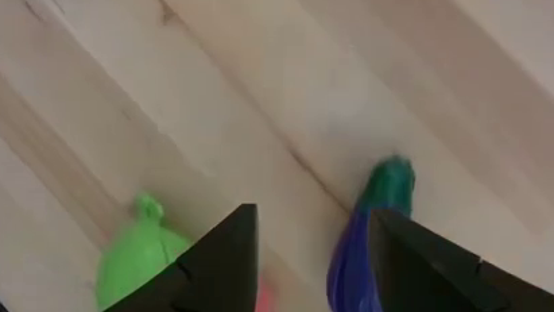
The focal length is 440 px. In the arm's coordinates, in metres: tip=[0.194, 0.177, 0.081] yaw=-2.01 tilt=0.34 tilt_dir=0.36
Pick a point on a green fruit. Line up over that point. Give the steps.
Green fruit: pixel (136, 266)
Spot straight below the gripper: (355, 162)
Error right in the picture: about -0.090 m
Error up in the picture: about -0.042 m
Picture right, in the arm's axes = (cos(yaw), sin(yaw)) = (cos(-2.01), sin(-2.01)) = (-0.425, -0.905)
Picture up, in the arm's axes = (-sin(yaw), cos(yaw)) = (0.905, -0.425)
Move = error right * picture right + error up * picture up = -0.090 * (-0.425, -0.905) + (-0.042) * (0.905, -0.425) = (0.000, 0.099) m
Goal = tip + move = (0.194, 0.177) + (0.000, 0.099) = (0.194, 0.276) m
Distance to move = sqrt(0.000^2 + 0.099^2) = 0.099 m
Lined up before the move (within 0.02 m)? 0.099 >= 0.02, so no
